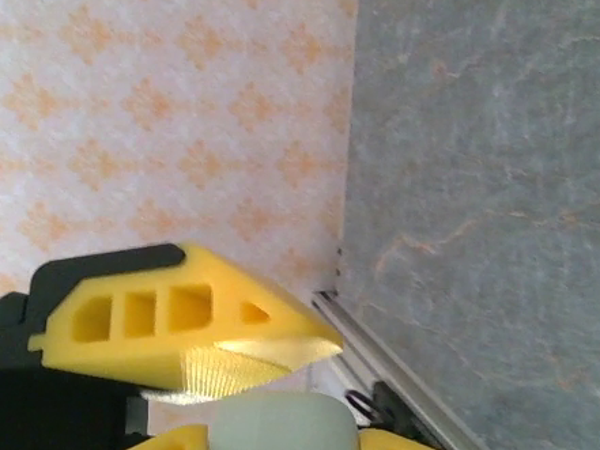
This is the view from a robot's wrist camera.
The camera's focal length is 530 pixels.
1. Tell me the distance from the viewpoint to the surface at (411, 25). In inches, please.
Around 19 inches.
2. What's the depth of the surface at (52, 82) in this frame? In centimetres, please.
It's 59 centimetres away.
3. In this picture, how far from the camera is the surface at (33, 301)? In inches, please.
I'd say 5 inches.
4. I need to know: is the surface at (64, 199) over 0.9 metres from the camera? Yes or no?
No
